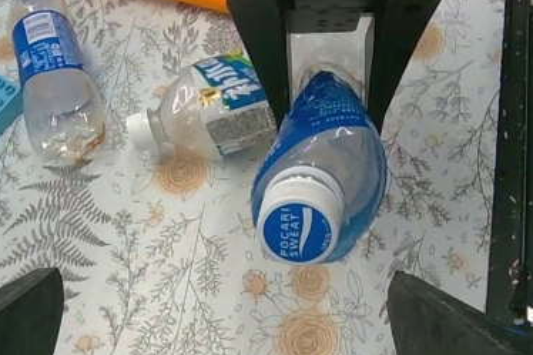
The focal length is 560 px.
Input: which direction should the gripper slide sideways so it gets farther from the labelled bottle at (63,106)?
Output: right
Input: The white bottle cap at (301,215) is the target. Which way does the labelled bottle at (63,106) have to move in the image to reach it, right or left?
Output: right
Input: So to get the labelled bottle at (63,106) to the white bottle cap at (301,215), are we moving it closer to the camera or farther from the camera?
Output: closer
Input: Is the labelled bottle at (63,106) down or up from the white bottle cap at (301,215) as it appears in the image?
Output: up
